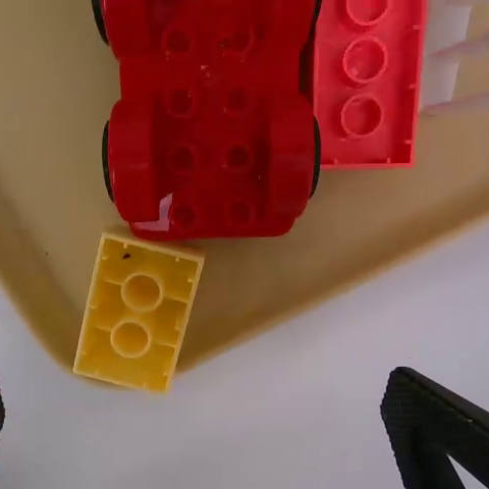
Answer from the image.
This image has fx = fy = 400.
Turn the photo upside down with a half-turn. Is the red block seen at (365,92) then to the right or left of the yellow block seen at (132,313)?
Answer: left
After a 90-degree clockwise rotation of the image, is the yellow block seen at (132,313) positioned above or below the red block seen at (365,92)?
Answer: above
